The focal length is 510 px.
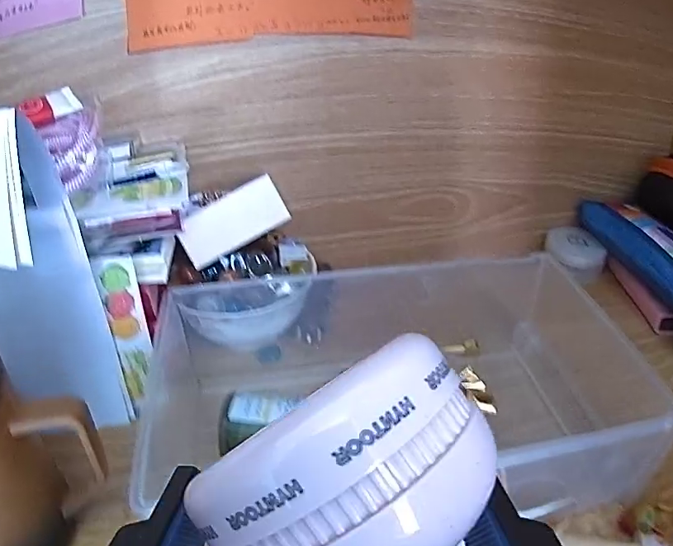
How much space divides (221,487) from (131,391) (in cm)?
25.7

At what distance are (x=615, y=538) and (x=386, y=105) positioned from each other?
1.123 ft

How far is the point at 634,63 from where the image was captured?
1.350 feet

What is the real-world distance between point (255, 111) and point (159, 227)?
132 millimetres

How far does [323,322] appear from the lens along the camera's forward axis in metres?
0.337

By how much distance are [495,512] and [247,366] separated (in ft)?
0.911

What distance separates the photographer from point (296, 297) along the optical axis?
12.58 inches

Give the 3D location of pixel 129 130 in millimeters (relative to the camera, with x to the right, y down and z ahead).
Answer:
(-152, -110, 345)

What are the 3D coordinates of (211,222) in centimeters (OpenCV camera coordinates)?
(-8.0, -3.4, 32.3)

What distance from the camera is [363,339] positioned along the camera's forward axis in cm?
34.7

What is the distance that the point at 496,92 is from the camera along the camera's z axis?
1.327 ft

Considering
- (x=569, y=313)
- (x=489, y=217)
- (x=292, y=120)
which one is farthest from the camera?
(x=489, y=217)

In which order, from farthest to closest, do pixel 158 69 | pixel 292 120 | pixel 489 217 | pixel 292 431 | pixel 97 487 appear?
pixel 489 217
pixel 292 120
pixel 158 69
pixel 97 487
pixel 292 431

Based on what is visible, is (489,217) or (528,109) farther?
(489,217)

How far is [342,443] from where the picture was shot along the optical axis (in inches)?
2.89

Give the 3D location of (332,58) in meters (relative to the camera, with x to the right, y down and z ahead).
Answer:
(-0.003, -0.163, 0.360)

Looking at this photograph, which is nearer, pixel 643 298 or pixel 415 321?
pixel 415 321

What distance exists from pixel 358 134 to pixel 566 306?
205 mm

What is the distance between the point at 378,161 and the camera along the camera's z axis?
0.410m

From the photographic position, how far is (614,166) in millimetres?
466

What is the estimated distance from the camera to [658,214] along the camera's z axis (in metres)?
0.424

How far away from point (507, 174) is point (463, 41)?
5.18 inches

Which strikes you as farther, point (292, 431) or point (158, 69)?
point (158, 69)
